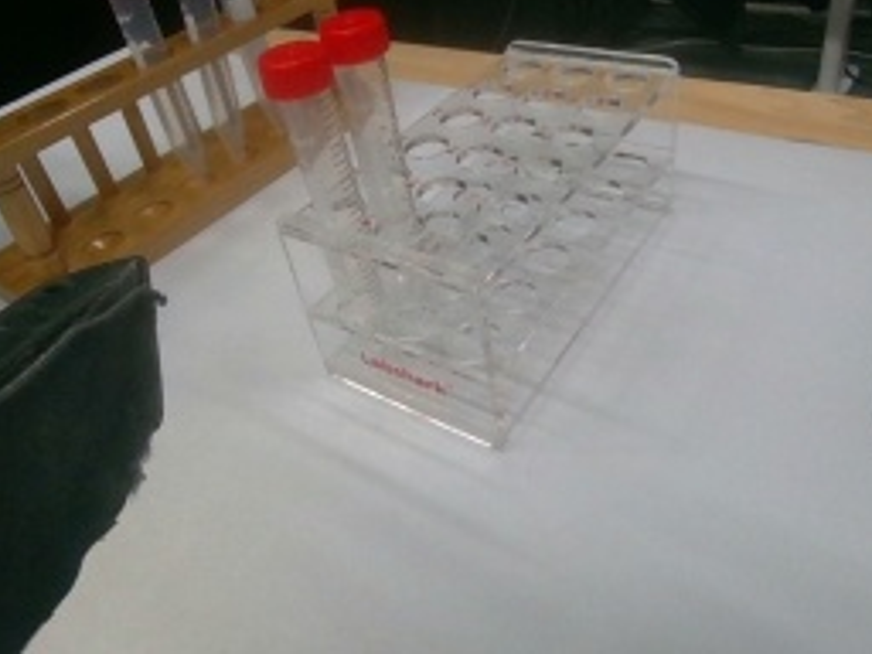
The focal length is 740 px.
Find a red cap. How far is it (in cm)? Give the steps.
Position in the image: (294, 66)
Edge pixels: (260, 69), (328, 69)
Size in pixels = 328 − 260 = 68 px
True size ≈ 1.9 cm
Depth = focal length × true size ÷ size in pixels = 740 × 1.9 ÷ 68 = 20.7 cm
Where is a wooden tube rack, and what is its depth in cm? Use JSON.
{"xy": [148, 206], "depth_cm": 38.5}
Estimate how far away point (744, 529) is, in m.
0.212
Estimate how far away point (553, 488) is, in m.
0.232
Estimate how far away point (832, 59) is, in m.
1.551
